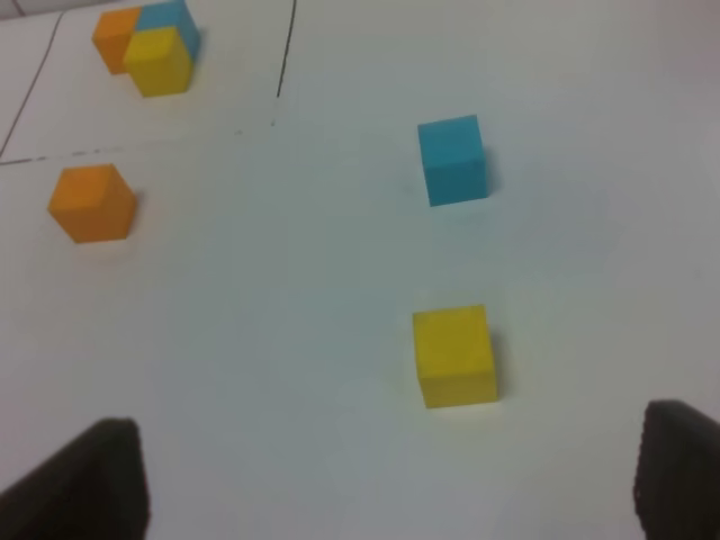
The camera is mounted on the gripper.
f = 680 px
Which lateral direction in the image, right or left, should the yellow cube located at (x=453, y=349) be shifted to align with the gripper? left
To bring the blue cube located at (x=451, y=143) to the orange block located at (x=93, y=201), is the motion to the right or to the left in the image? left
The blue cube located at (x=451, y=143) doesn't move. Which direction in the frame, up or down, does the yellow cube located at (x=453, y=349) have to travel to reach it? up
On screen, must the yellow cube located at (x=453, y=349) move down or up to reach the orange block located at (x=93, y=201)? up
